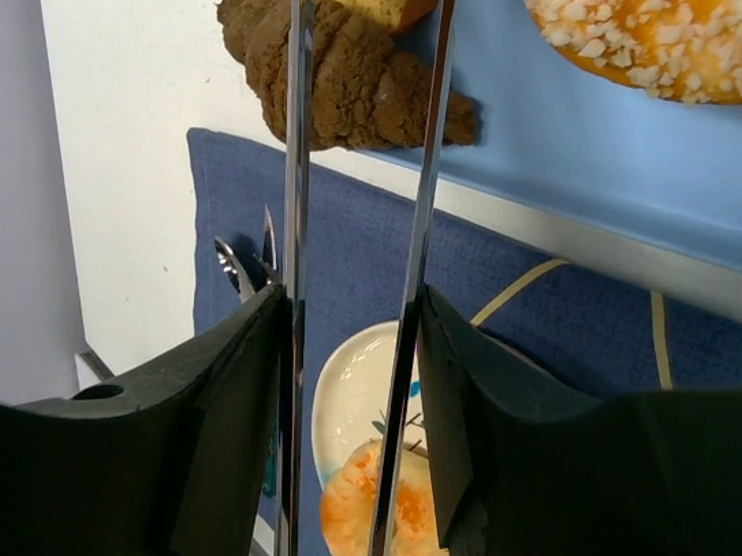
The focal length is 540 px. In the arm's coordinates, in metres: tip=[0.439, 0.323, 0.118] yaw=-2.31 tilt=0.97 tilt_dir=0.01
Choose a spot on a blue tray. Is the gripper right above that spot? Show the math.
Blue tray: at (704, 182)
Spot straight below the gripper: (521, 242)
Error right in the image ~ 0.061 m
Error up in the image ~ 0.030 m
Image right, in the arm's axes = (cos(yaw), sin(yaw)) = (cos(-2.31), sin(-2.31)) = (-0.674, -0.739)
Image up, in the arm's axes = (-sin(yaw), cos(yaw)) = (0.739, -0.674)
Move = error right * image right + error up * image up = 0.061 * (-0.674, -0.739) + 0.030 * (0.739, -0.674) = (-0.019, -0.065) m
Goal = tip + move = (0.439, 0.323) + (-0.019, -0.065) = (0.420, 0.258) m
Distance to move = sqrt((-0.019)**2 + (-0.065)**2) = 0.068 m
Lined up (within 0.02 m)? 0.068 >= 0.02, so no
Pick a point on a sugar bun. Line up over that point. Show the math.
Sugar bun: at (679, 0)
Spot straight below the gripper: (521, 242)
Error right in the image ~ 0.072 m
Error up in the image ~ 0.070 m
Image right, in the arm's axes = (cos(yaw), sin(yaw)) = (cos(-2.31), sin(-2.31)) = (-0.674, -0.739)
Image up, in the arm's axes = (-sin(yaw), cos(yaw)) = (0.739, -0.674)
Move = error right * image right + error up * image up = 0.072 * (-0.674, -0.739) + 0.070 * (0.739, -0.674) = (0.003, -0.100) m
Goal = tip + move = (0.439, 0.323) + (0.003, -0.100) = (0.442, 0.223) m
Distance to move = sqrt(0.003**2 + (-0.100)**2) = 0.100 m
Lined up before the move (within 0.02 m)? 0.100 >= 0.02, so no
